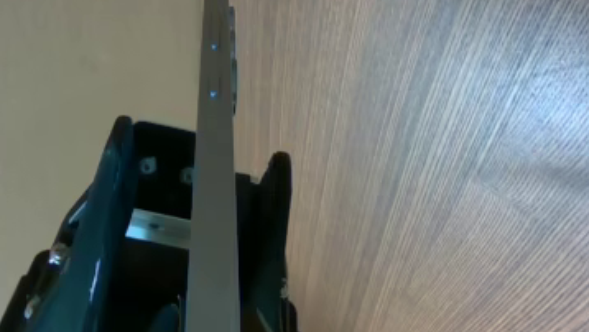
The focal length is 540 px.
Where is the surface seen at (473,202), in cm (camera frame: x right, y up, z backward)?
(11.3, -2.3, -36.8)

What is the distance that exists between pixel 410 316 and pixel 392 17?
0.28 metres

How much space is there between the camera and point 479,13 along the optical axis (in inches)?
11.52

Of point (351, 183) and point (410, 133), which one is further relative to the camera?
point (351, 183)

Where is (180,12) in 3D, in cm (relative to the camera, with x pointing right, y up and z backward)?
(-10.7, 14.4, -48.4)

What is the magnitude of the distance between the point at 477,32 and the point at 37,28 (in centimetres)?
31.1

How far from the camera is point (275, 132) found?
0.51 metres

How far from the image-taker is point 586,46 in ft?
0.86

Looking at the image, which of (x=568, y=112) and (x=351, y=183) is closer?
(x=568, y=112)

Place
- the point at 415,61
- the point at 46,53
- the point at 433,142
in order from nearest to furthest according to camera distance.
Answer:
the point at 415,61 → the point at 433,142 → the point at 46,53

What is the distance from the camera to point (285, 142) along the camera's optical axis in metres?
0.51

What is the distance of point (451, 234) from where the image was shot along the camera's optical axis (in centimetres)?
40.1

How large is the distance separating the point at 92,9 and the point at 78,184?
20.0cm

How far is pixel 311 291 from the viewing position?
2.077 ft

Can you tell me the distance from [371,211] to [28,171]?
31.2 centimetres

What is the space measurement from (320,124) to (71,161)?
24.9 cm

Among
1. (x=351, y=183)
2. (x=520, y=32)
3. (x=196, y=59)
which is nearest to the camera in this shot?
(x=520, y=32)

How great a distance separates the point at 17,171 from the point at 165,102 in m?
0.17

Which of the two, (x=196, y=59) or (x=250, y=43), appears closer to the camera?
(x=250, y=43)

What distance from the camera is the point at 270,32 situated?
43.6cm

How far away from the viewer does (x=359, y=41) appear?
1.203ft

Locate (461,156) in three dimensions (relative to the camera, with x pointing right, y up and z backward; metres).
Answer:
(0.103, 0.006, -0.354)

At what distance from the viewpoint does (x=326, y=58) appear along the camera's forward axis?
1.316ft
